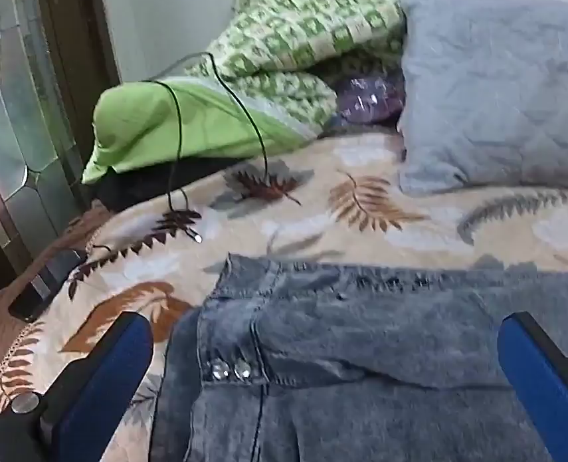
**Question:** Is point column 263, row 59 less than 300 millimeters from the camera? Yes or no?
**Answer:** No

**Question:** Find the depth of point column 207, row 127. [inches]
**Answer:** 25.1 inches

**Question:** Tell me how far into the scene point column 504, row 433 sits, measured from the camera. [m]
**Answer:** 0.275 meters

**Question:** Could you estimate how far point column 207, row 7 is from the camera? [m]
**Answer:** 1.017 meters

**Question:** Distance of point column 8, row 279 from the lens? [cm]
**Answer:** 82.8 centimeters

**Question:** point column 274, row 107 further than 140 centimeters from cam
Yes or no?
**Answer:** No

